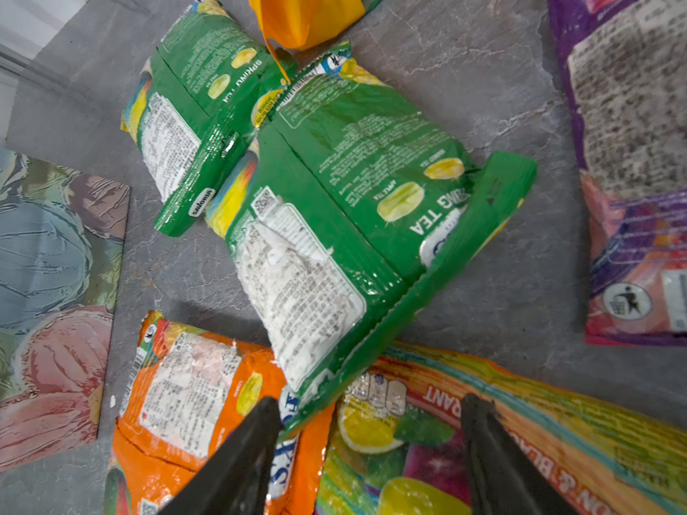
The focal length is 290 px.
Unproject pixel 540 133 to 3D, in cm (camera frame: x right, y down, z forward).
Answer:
(8.4, -5.0, 11.7)

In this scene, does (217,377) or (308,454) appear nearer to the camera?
(308,454)

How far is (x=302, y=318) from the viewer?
0.117m

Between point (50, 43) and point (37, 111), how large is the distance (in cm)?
12.3

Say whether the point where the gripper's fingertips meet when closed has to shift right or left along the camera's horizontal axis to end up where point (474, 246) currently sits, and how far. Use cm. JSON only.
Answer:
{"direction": "right", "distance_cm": 3.7}

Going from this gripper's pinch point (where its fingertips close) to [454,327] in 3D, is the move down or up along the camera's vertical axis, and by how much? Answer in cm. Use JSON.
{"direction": "up", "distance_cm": 1.8}

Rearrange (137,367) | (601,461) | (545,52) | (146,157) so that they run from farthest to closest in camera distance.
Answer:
(146,157) > (137,367) > (545,52) > (601,461)

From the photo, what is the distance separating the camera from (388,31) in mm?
163

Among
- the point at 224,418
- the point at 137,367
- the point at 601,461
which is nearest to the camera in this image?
the point at 601,461

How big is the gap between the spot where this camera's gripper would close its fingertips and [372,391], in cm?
2.5

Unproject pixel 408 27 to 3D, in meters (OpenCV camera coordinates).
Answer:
(0.037, -0.121, 0.157)

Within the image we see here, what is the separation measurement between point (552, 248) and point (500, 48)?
0.303 feet

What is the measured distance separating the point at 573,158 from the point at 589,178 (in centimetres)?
2.2

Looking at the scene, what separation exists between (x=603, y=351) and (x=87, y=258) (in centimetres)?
34.0

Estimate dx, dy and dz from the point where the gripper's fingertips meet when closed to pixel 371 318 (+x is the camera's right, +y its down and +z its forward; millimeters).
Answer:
(4, -27, 10)

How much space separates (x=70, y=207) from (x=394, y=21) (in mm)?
274

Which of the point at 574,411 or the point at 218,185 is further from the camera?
the point at 218,185

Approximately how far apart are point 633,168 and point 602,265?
0.029m

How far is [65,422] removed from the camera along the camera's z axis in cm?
23.2

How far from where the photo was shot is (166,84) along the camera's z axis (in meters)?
0.218

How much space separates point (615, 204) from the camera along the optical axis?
0.279 ft

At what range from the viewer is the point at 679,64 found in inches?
2.82

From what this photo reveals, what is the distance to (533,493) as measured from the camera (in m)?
0.058

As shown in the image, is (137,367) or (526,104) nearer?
(526,104)

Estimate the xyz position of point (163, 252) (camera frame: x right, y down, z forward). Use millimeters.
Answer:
(-144, -5, 248)

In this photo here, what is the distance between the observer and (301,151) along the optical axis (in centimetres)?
13.6

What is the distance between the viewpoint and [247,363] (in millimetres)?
157
